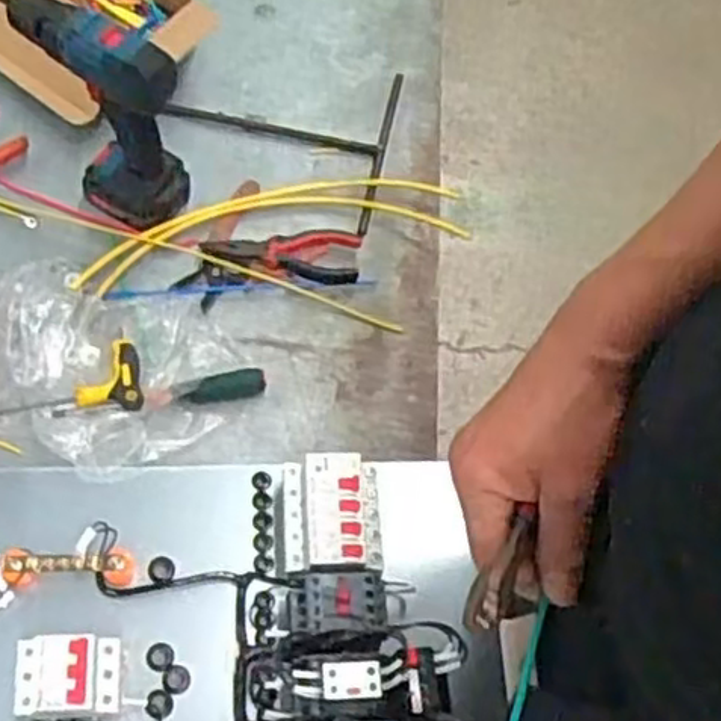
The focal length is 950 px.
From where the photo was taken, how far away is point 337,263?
901 mm

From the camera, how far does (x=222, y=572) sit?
0.773 meters

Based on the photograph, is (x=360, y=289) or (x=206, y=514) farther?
(x=360, y=289)

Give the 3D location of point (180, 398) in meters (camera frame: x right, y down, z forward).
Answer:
(-0.157, 0.033, 0.818)

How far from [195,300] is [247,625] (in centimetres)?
30.0

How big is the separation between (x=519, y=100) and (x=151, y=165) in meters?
1.074

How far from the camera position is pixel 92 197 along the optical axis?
89.4 centimetres

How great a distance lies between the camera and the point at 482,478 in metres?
0.480

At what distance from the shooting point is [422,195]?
3.103 ft

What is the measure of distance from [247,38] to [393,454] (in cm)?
47.7

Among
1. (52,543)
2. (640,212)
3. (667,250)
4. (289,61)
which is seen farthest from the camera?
(640,212)

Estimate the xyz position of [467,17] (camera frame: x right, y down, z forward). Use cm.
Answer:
(19.5, -63.7, 184.1)

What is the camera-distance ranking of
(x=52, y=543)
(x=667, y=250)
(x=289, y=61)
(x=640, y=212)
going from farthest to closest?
(x=640, y=212)
(x=289, y=61)
(x=52, y=543)
(x=667, y=250)

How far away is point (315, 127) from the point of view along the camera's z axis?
0.970 m

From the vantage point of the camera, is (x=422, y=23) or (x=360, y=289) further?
(x=422, y=23)

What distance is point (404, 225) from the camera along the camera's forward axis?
94.0cm

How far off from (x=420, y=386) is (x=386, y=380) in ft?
0.104

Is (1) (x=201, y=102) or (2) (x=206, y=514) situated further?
(1) (x=201, y=102)

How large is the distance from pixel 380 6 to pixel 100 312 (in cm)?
47.2

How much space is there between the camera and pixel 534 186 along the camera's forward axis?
172.8cm

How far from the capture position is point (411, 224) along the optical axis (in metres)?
0.941

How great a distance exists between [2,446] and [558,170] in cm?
123.2

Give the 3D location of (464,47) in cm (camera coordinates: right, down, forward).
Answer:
(18.8, -57.4, 181.6)
